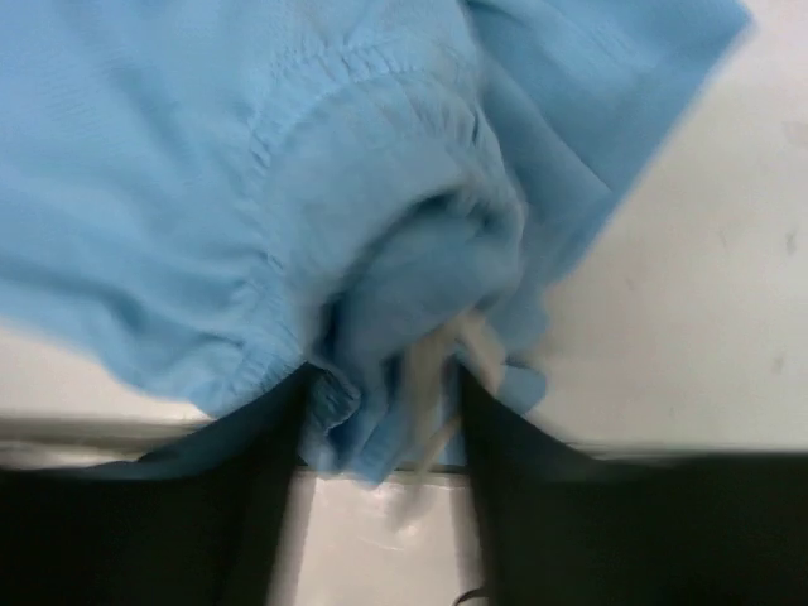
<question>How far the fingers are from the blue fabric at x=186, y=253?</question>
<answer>11.2 centimeters from the fingertips.</answer>
